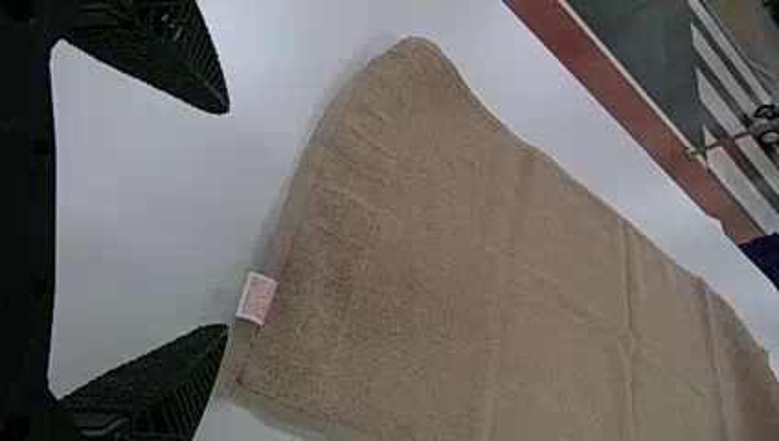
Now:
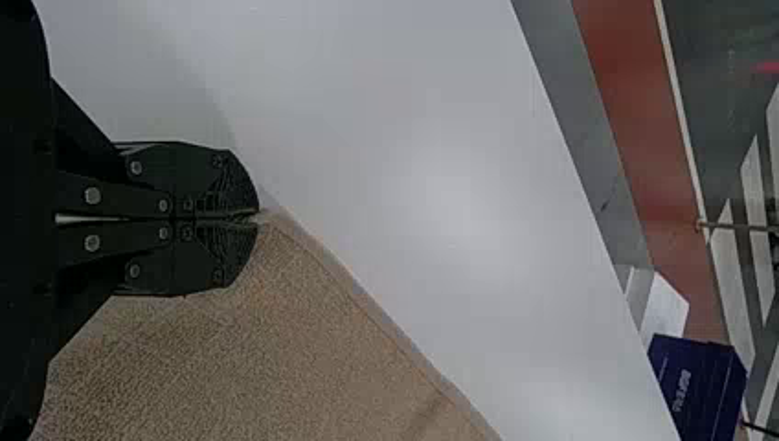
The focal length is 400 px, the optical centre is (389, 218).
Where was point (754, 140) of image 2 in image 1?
[697, 72]
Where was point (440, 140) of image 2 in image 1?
[481, 51]
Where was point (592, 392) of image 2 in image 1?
[650, 208]
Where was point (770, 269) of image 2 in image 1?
out of view
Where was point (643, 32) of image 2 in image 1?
[560, 22]
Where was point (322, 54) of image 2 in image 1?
[412, 15]
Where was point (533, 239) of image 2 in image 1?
[558, 104]
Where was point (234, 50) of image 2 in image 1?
[379, 19]
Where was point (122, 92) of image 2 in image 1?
[349, 41]
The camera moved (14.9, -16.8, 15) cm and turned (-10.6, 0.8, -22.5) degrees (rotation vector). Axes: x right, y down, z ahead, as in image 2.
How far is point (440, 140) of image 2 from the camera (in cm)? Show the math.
In image 1: (481, 51)
Lens distortion: small
With the camera's turn undone = (481, 51) rotated by (10.6, -0.8, 22.5) degrees = (560, 12)
Parallax in y = 12 - 140 = -128 px
Pixels from centre = 12 - 218 = -206 px
Depth = (focal length * move down - pixels from centre * move ahead) / parallax = (400 * (-16.8) - (-206) * 15) / (-128) = (-6720 - (-3090)) / (-128) = -3630 / (-128) = 28.4 cm
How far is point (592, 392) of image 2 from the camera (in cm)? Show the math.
In image 1: (650, 208)
Lens distortion: small
With the camera's turn undone = (650, 208) rotated by (10.6, -0.8, 22.5) degrees = (640, 235)
Parallax in y = 235 - 392 = -157 px
Pixels from centre = 235 - 218 = 17 px
Depth = (focal length * move down - pixels from centre * move ahead) / parallax = (400 * (-16.8) - 17 * 15) / (-157) = (-6720 - 255) / (-157) = -6975 / (-157) = 44.4 cm
